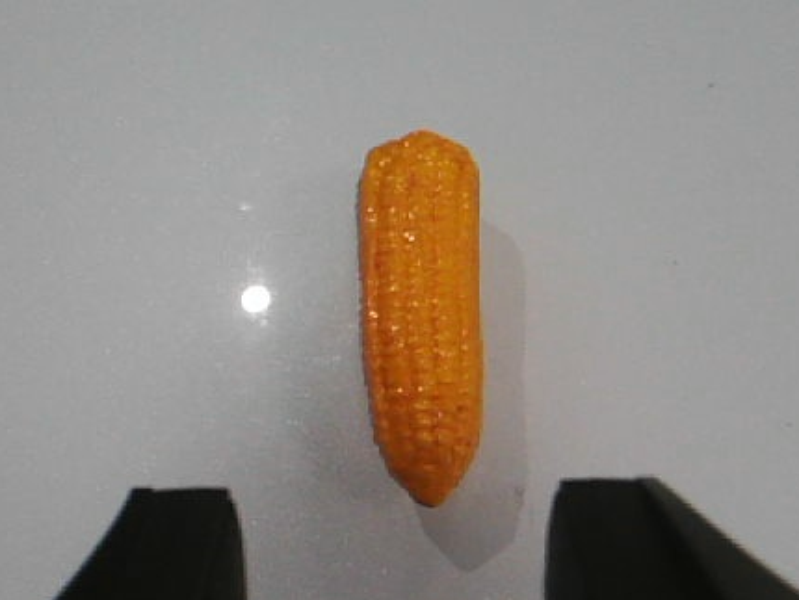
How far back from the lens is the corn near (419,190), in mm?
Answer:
322mm
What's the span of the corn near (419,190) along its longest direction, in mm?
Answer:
134mm
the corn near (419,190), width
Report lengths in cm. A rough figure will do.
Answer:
4cm
